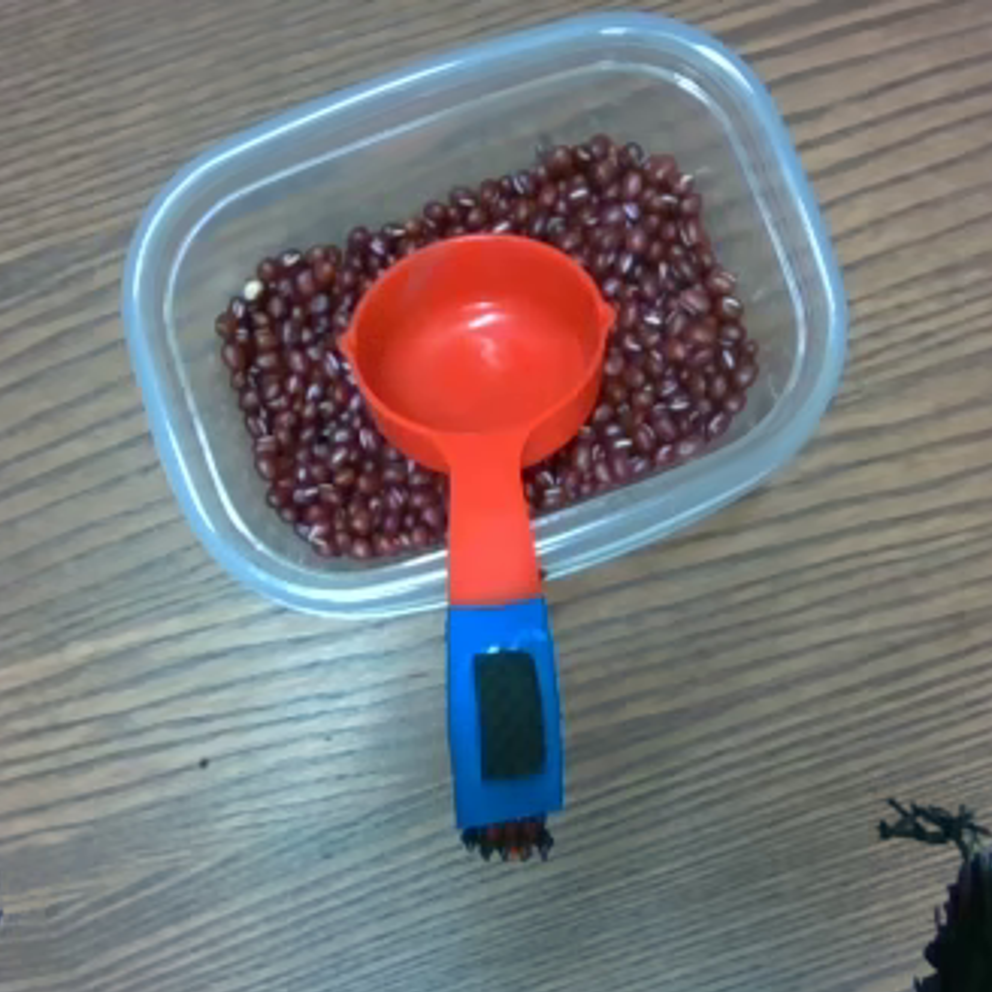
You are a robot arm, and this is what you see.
Where is the blue handle left-right relative to the gripper fingers, and how far (inches)?
0.2 inches to the right
how should u move the fingers to reach the bowl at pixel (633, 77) (side, height, depth)
I need it in inches.
1.5 inches to the right, then 2.9 inches up, then 7.4 inches forward
Does the TCP fall short of the blue handle after 8.8 inches along its heading? (yes/no)
no
What depth would a depth sensor at the camera report for the scoop (inches)?
10.5 inches
So if I just push forward from here, do I pass within 1 inch of the scoop? (yes/no)
yes
